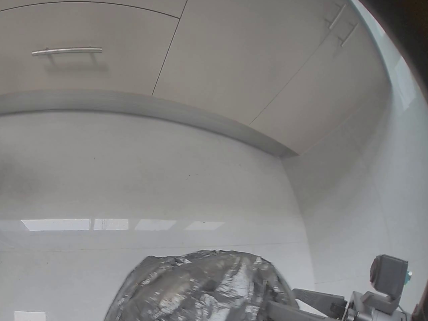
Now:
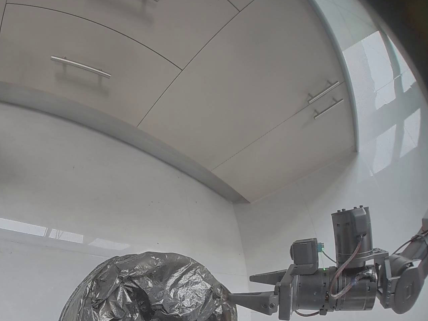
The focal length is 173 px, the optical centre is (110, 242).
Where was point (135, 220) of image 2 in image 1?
[173, 200]
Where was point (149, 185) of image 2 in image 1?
[183, 157]
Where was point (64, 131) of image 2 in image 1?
[76, 123]
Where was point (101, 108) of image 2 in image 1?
[106, 88]
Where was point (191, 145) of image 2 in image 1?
[218, 101]
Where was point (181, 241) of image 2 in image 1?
[230, 214]
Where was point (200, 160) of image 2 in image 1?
[233, 116]
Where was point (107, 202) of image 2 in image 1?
[138, 187]
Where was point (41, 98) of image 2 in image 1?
[42, 97]
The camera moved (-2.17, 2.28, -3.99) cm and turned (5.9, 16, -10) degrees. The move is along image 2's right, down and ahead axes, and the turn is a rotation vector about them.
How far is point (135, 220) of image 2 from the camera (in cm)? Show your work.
In image 1: (173, 200)
Lens distortion: small
With the camera's turn undone = (173, 200) rotated by (-5.9, -16, 10) degrees = (126, 227)
Disparity in x = 126 - 135 = -9 px, too small to triangulate
Depth ≈ 52.1 cm
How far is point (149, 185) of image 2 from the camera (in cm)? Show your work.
In image 1: (183, 157)
Lens distortion: too large to triangulate
Depth ≈ 60.0 cm
